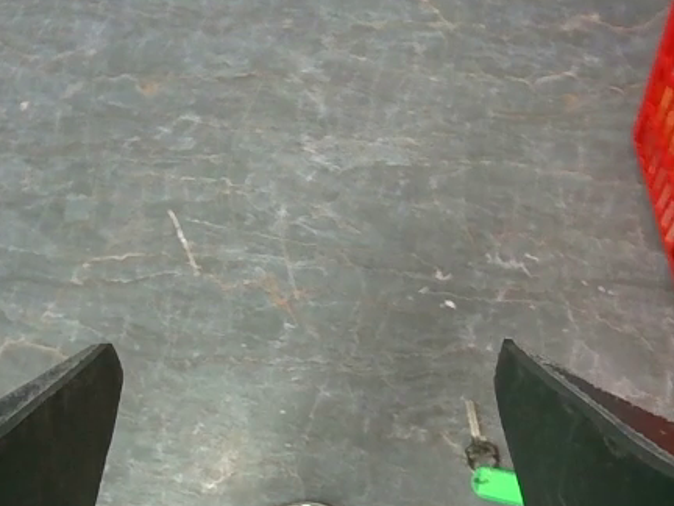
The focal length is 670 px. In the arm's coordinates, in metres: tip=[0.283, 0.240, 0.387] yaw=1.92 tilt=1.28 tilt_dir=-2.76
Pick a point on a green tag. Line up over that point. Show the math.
Green tag: pixel (495, 483)
Spot straight below the gripper: (381, 498)
Gap right in the image ~ 0.082 m
Gap up in the image ~ 0.008 m
Image right, in the arm's axes = (cos(yaw), sin(yaw)) = (cos(1.92), sin(1.92)) = (-0.342, 0.940)
Image up, in the arm's axes = (-sin(yaw), cos(yaw)) = (-0.940, -0.342)
Move = gap right * image right + gap up * image up = 0.082 * (-0.342, 0.940) + 0.008 * (-0.940, -0.342) = (-0.036, 0.074) m
Goal = tip + move = (0.283, 0.240) + (-0.036, 0.074) = (0.247, 0.314) m
Length of the move = sqrt((-0.036)**2 + 0.074**2) = 0.082 m
Already lined up (within 0.02 m)? 0.082 >= 0.02, so no
